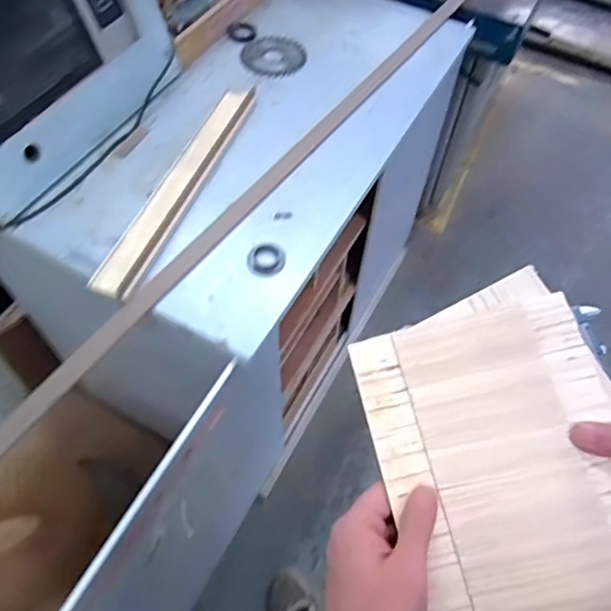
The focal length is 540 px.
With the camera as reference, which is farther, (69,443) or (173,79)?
(69,443)

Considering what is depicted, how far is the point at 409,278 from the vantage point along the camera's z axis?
72.57 inches

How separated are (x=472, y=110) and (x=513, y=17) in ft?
1.069

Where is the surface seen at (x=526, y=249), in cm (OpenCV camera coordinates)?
(80.8, -20.3, 195.7)

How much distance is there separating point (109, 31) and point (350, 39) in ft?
1.592

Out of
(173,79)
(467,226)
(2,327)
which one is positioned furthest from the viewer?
(467,226)

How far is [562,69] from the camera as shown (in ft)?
7.892

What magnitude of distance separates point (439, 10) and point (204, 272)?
841mm

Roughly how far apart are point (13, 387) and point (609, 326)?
1859 millimetres

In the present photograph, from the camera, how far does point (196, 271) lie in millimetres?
797

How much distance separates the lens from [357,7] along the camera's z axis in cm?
113.9

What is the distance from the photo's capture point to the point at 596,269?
1833 mm

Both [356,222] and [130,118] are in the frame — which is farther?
[356,222]

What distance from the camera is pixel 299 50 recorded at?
107.1 cm

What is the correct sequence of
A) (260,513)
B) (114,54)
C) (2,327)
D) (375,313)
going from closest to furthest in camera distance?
(114,54) < (2,327) < (260,513) < (375,313)

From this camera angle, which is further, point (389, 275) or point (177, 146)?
point (389, 275)

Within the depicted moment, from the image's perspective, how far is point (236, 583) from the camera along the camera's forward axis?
1.321 m

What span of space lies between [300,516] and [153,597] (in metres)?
0.489

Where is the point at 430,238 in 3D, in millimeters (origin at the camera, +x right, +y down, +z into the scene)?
(458, -246, 1964)

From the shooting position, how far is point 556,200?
6.744 feet

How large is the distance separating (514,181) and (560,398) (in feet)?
6.459

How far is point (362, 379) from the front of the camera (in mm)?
409

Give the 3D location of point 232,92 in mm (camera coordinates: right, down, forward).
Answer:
(-132, -385, 969)
